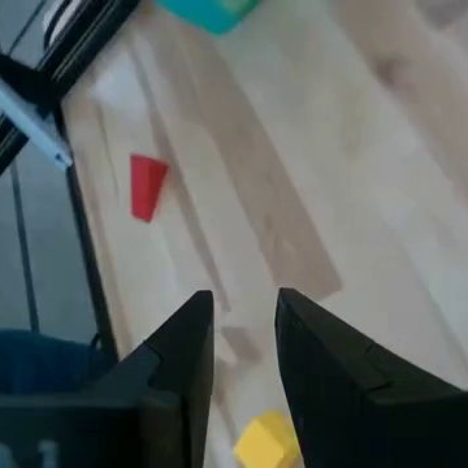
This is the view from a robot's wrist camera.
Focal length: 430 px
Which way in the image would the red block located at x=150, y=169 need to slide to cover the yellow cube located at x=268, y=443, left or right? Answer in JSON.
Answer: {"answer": "right"}
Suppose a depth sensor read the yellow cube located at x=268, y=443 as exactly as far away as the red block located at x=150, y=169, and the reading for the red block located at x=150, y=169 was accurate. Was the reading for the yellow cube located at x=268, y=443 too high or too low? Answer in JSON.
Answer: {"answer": "too high"}
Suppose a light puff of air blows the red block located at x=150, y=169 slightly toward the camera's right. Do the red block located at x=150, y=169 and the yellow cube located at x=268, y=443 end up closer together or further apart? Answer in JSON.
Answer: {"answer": "closer together"}
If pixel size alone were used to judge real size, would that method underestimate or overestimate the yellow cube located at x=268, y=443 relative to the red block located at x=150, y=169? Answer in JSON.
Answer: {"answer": "overestimate"}
